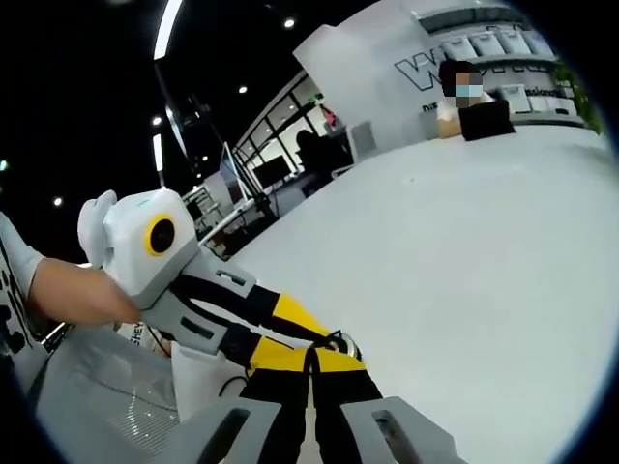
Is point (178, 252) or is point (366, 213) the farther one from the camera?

point (366, 213)

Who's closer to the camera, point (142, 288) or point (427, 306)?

point (142, 288)

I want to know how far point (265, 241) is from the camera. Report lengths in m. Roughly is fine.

0.59 m

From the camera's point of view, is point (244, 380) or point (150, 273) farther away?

point (244, 380)

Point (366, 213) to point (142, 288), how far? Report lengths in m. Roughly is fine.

0.37 m

